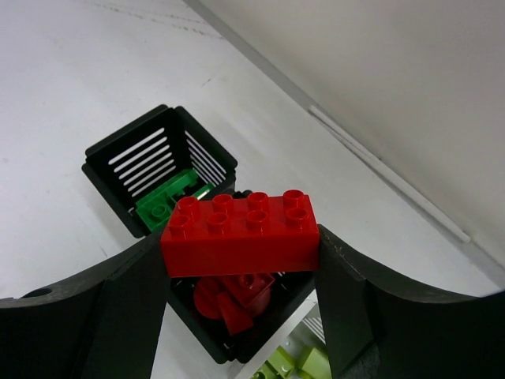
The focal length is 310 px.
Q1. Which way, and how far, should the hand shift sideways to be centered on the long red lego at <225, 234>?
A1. Left by 0.6 centimetres.

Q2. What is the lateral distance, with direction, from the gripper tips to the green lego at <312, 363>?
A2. Right by 5.2 centimetres.

